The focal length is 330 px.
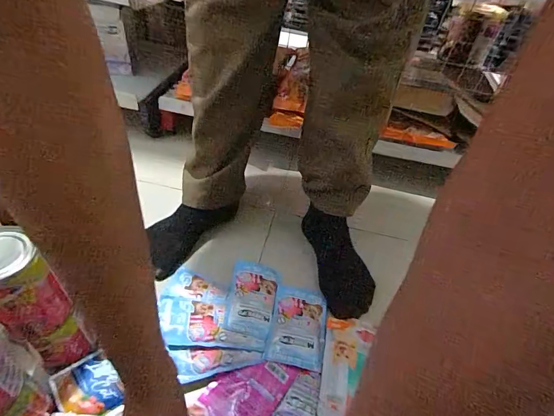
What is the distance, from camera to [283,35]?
535 millimetres

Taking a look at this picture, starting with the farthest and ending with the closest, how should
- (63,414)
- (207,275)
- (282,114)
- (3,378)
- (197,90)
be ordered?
(282,114), (207,275), (197,90), (63,414), (3,378)

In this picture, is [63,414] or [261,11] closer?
[63,414]

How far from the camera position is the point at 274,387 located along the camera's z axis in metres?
0.448

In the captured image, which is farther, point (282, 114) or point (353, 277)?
point (282, 114)

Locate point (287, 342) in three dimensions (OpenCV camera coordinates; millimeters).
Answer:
(16, 202, 489)

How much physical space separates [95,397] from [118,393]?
27mm

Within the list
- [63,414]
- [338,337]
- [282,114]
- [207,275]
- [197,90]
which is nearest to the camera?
[63,414]

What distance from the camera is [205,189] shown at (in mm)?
605

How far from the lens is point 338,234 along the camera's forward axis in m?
0.625

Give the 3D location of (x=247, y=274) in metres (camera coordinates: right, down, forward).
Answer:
(-0.051, 0.115, 0.569)

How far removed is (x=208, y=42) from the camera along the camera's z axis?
51.6 cm

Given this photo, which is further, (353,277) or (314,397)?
(353,277)

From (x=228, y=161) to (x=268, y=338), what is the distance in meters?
0.315

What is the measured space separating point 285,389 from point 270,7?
542 mm

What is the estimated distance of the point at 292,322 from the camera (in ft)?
1.693

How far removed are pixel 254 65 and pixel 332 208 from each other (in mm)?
279

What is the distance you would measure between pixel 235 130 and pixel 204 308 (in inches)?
12.01

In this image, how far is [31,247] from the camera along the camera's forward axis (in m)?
0.328

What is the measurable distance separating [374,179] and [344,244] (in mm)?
130

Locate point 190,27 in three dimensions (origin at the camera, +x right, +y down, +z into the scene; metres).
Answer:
(-0.128, -0.267, 0.517)

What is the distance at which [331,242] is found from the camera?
2.047ft

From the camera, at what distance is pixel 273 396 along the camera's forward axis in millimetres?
440
